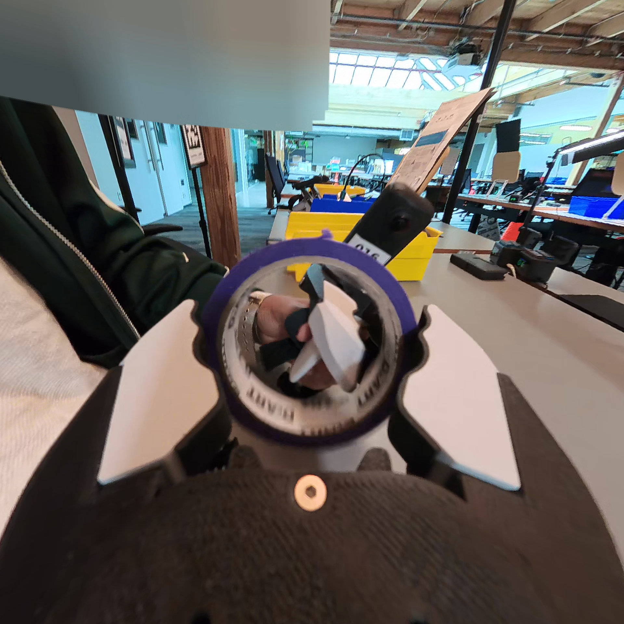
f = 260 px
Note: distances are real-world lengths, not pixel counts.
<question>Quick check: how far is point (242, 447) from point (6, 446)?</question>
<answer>About 0.214m.</answer>
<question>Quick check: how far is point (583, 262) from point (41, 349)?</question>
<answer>About 3.228m.</answer>
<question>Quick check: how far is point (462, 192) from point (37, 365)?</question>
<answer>About 5.979m.</answer>
